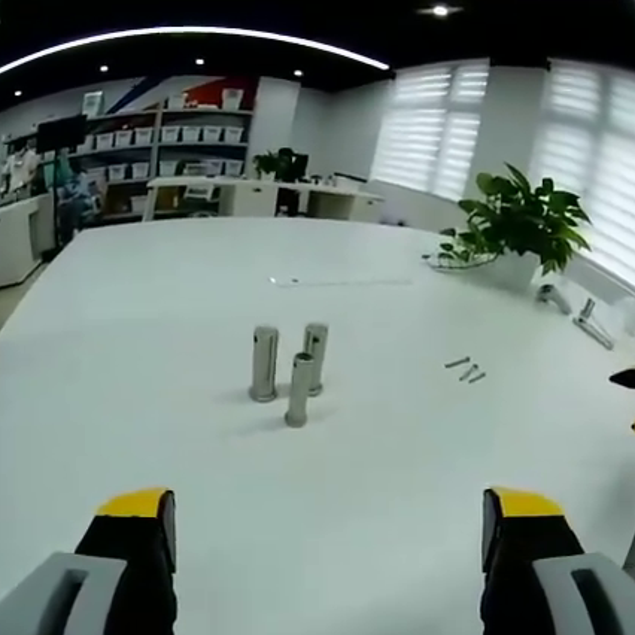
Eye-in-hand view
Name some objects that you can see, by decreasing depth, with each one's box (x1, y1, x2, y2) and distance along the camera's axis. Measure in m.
1. white storage bin: [224, 161, 243, 177], 4.208 m
2. white storage bin: [222, 88, 243, 110], 3.472 m
3. white storage bin: [161, 125, 180, 143], 3.407 m
4. white storage bin: [134, 127, 154, 146], 3.232 m
5. white window blind: [371, 61, 489, 200], 2.802 m
6. green potted plant: [437, 164, 590, 291], 0.681 m
7. metal cylinder: [303, 323, 328, 397], 0.259 m
8. metal cylinder: [285, 352, 313, 428], 0.249 m
9. metal cylinder: [249, 325, 279, 402], 0.241 m

